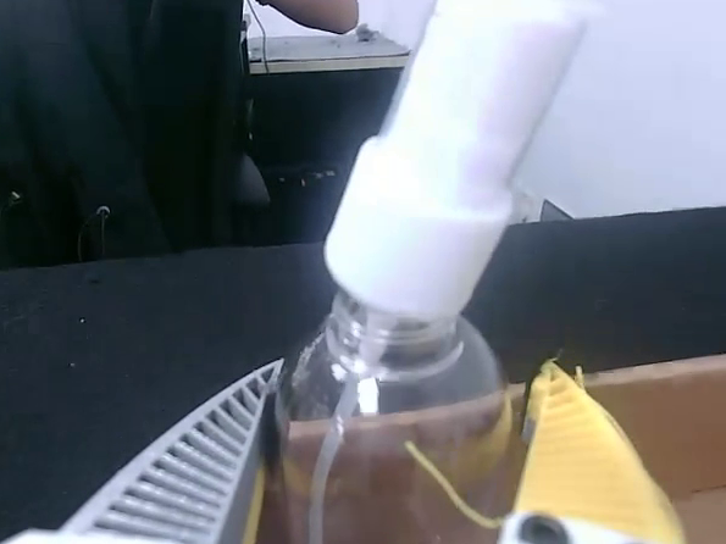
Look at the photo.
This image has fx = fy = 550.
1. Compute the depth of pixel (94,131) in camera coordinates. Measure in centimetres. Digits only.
50.0
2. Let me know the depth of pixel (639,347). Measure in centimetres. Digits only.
28.5
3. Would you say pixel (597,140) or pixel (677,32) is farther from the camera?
pixel (597,140)
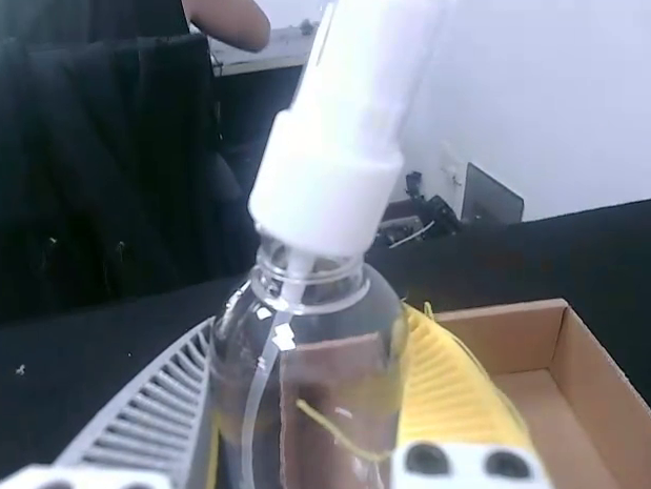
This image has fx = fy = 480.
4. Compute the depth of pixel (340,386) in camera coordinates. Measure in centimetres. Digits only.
9.0
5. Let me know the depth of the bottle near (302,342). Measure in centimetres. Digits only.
8.9
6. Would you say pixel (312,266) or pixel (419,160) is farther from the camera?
pixel (419,160)
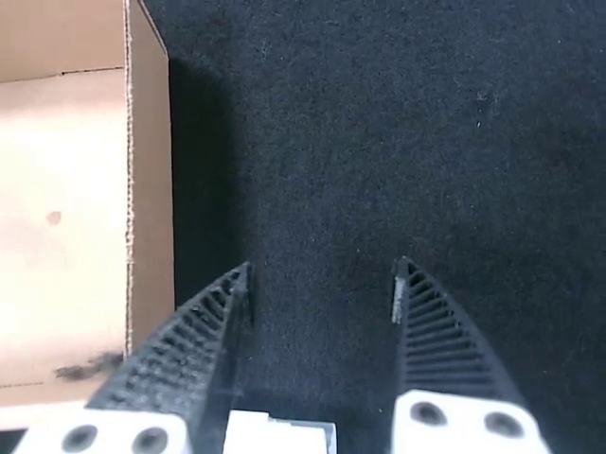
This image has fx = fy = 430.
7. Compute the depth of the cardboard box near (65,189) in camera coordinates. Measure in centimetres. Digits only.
19.4
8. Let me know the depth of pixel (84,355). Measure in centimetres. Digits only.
17.8
